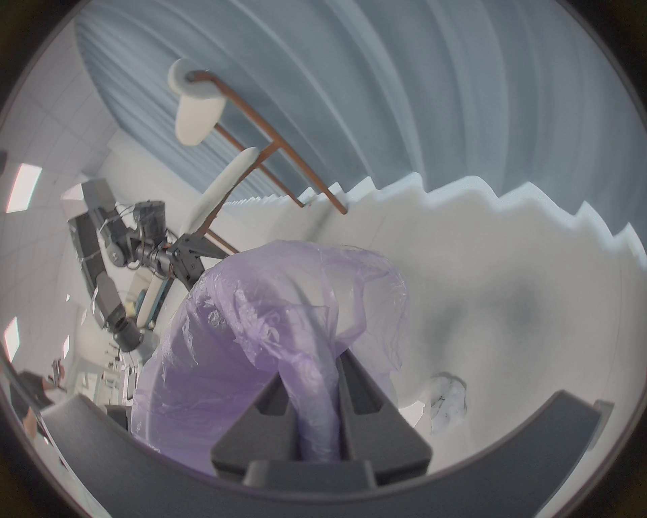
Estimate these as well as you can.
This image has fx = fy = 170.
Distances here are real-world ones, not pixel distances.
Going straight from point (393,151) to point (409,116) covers 183 millimeters.
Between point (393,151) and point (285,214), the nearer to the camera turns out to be point (393,151).
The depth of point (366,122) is 418 millimeters.
